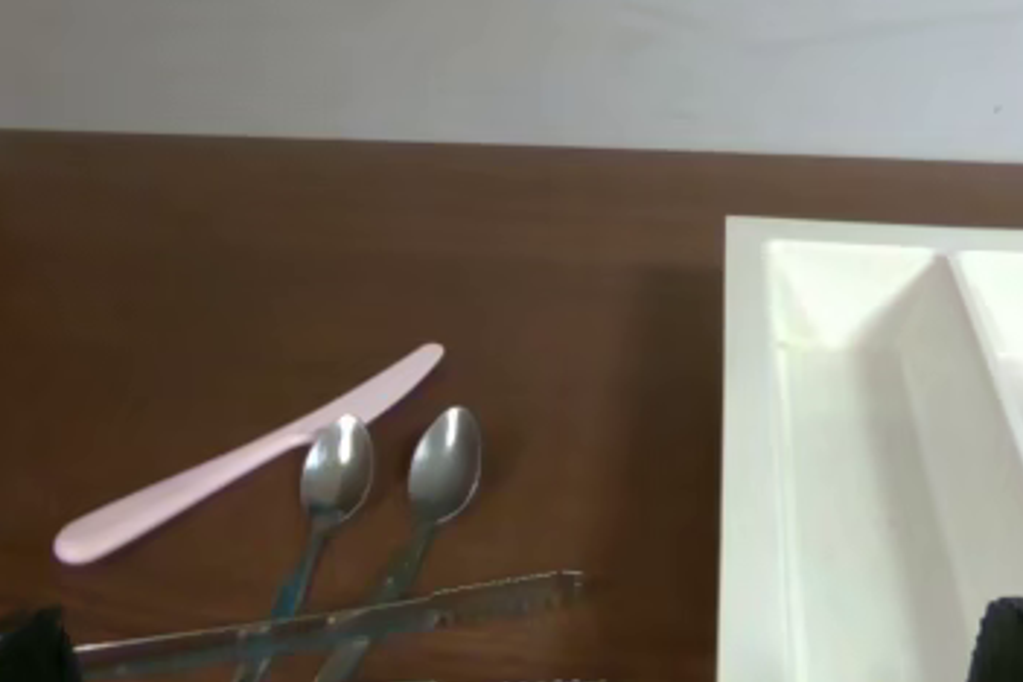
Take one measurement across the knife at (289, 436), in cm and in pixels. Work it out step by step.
Actual size: about 16.7 cm
Edge pixels: (56, 555), (436, 363)
Size in pixels = sqrt((436 - 56)^2 + (555 - 363)^2) = 426 px
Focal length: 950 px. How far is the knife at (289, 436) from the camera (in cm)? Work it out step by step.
Distance from the camera = focal length * actual size / size in pixels = 950 * 16.7 / 426 = 37.2 cm
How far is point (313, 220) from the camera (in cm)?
55.2
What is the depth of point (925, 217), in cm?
52.2
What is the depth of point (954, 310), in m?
0.379
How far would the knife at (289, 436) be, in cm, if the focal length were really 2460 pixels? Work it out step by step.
Distance from the camera = focal length * actual size / size in pixels = 2460 * 16.7 / 426 = 96.4 cm
